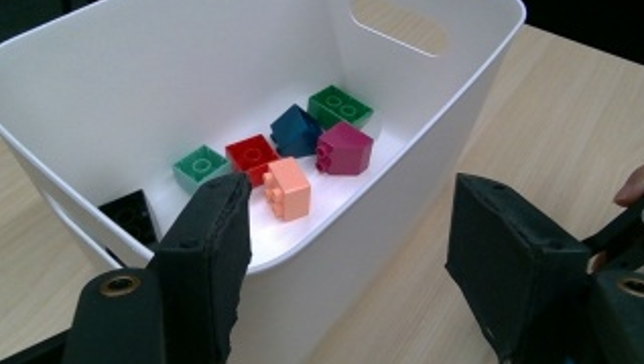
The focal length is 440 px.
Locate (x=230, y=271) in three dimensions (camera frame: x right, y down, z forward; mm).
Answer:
(-17, 16, 81)

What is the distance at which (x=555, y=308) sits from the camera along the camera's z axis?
72mm

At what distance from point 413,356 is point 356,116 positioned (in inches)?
7.77

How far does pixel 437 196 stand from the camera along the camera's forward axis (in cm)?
34.7

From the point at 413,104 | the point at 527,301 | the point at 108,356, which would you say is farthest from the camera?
the point at 413,104

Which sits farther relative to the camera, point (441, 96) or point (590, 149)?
point (590, 149)

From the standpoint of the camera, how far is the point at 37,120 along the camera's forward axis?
0.738ft

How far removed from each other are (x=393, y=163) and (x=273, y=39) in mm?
221

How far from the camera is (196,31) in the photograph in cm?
29.2

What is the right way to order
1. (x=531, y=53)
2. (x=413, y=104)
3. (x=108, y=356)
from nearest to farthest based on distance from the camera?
(x=108, y=356) → (x=413, y=104) → (x=531, y=53)

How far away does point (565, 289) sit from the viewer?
0.071 m

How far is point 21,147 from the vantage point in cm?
15.8

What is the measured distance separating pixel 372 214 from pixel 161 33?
0.181 meters

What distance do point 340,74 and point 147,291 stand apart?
1.134 ft

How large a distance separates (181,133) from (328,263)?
0.653ft

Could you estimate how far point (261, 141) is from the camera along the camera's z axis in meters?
0.343

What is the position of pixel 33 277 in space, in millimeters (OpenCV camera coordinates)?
(-191, 63, 285)

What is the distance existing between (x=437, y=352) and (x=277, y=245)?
12.4 cm

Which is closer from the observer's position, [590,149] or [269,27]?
[269,27]

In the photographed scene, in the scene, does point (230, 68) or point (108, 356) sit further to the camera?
point (230, 68)

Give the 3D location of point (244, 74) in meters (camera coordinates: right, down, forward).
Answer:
(-0.061, -0.085, 0.348)

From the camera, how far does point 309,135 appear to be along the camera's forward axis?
0.350m

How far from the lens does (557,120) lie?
421 mm
